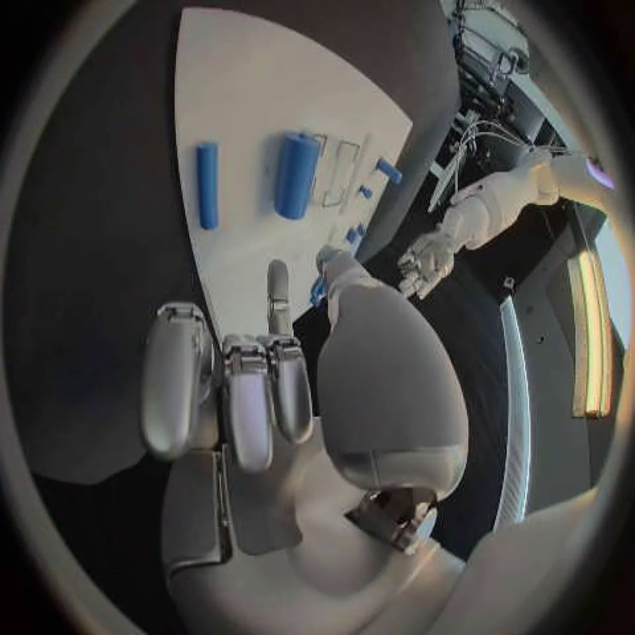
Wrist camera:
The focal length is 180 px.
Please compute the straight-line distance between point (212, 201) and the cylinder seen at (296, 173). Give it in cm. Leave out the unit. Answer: 6.9
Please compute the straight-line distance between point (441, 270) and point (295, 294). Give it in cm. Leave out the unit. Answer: 32.5
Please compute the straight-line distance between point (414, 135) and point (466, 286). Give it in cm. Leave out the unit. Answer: 174.4
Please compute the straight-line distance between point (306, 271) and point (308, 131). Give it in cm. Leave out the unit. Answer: 19.7
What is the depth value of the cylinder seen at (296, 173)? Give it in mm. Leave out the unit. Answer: 129
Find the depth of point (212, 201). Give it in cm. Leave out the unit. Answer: 10.6
